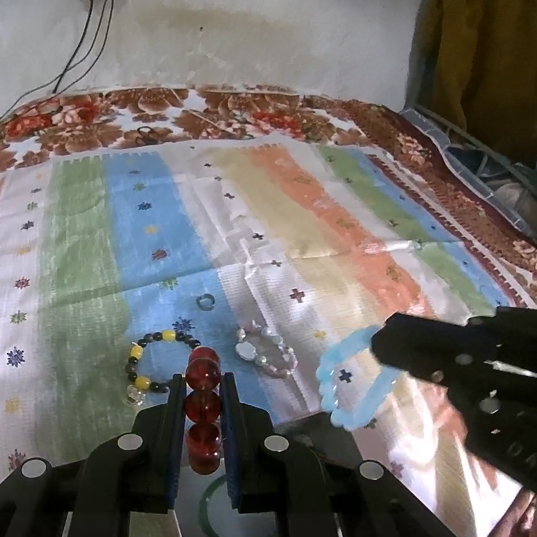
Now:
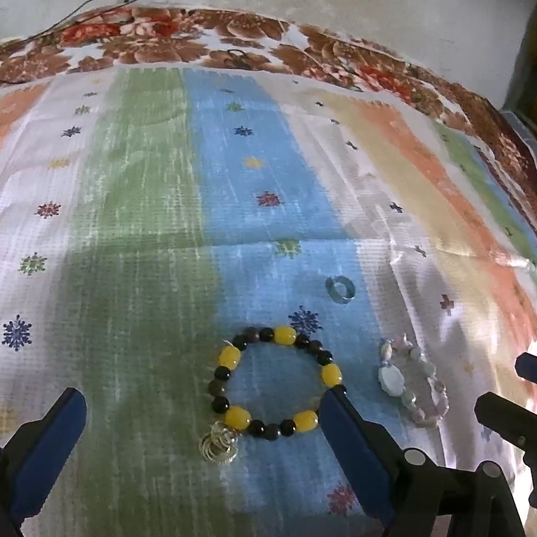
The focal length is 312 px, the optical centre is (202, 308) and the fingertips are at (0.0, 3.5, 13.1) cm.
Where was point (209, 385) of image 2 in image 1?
[125, 367]
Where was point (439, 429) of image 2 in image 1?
[294, 377]
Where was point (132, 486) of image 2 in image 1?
[87, 425]
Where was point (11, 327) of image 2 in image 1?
[11, 354]
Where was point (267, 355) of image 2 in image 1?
[159, 347]
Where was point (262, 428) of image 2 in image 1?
[157, 386]
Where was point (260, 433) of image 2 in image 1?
[157, 389]
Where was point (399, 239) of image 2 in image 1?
[257, 259]
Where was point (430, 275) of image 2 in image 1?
[283, 278]
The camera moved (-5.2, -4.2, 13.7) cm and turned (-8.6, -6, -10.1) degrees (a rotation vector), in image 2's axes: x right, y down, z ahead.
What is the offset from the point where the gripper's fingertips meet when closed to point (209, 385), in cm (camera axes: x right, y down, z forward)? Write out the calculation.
In image 1: (125, 367)
Lens distortion: small
Without the rotation = (125, 367) rotated by (8.6, 6, 10.1) degrees = (155, 308)
Shift in y = 308 − 385 = -77 px
Pixels from centre = 308 − 308 = 0 px
Depth = (focal length × move down − pixels from centre × move ahead) ÷ shift = (312 × (-4.2) − 0 × 13.7) ÷ (-77) = (-1310.4 − 0) ÷ (-77) = -1310.4 ÷ (-77) = 17.0 cm
Right of the camera = (x − centre x) × depth ÷ focal length = (209 − 202) × 17.0 ÷ 312 = 0.4 cm
Down from the camera = (y − centre y) × depth ÷ focal length = (385 − 308) × 17.0 ÷ 312 = 4.2 cm
From the fingertips = (right, down, depth) − fingertips = (0.4, 4.2, 17.0) − (0.0, 3.5, 13.1) = (0.4, 0.7, 3.9) cm
Would closing now pinch that exact spot? no
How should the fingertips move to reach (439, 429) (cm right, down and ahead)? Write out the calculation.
In image 1: (294, 377)
Lens distortion: too large to triangulate
Estimated depth ≈ 16.0 cm
Right of the camera ≈ 16.8 cm
Down from the camera ≈ 8.6 cm
From the fingertips = (right, down, depth) − fingertips = (16.8, 8.6, 16.0) − (0.0, 3.5, 13.1) = (16.8, 5.1, 2.9) cm
Would closing now pinch that exact spot? no
